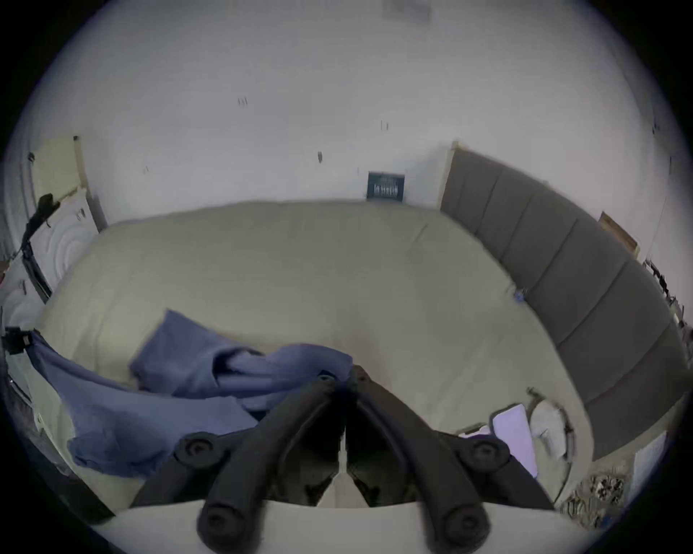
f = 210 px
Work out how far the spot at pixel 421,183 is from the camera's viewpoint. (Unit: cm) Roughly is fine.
89cm.
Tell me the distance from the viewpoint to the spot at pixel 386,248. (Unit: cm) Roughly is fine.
67cm.
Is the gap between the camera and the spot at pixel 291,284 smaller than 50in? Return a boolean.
True
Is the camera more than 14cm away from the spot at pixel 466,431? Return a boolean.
True
